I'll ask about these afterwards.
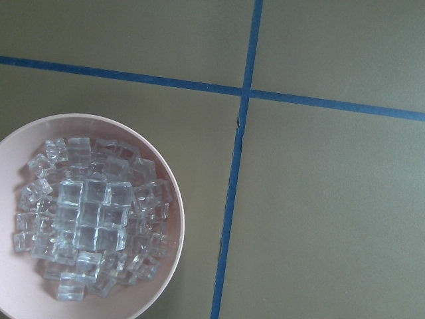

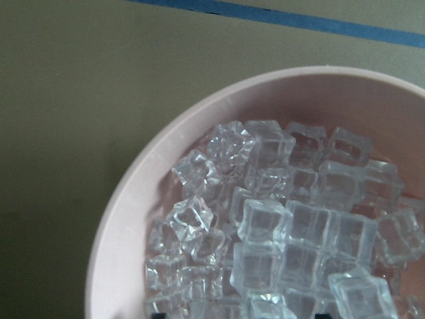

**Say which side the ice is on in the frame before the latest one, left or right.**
left

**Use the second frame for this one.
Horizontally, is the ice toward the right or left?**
right

